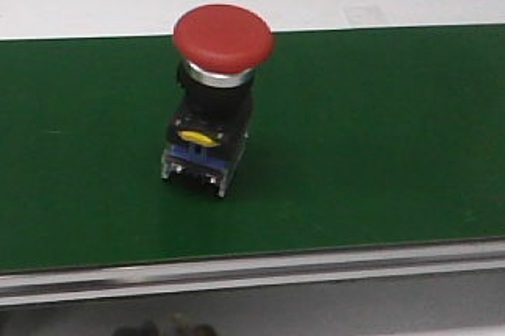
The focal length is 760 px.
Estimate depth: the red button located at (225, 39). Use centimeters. approx. 28.5 centimeters
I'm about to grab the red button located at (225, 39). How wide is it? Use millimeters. approx. 37 millimeters
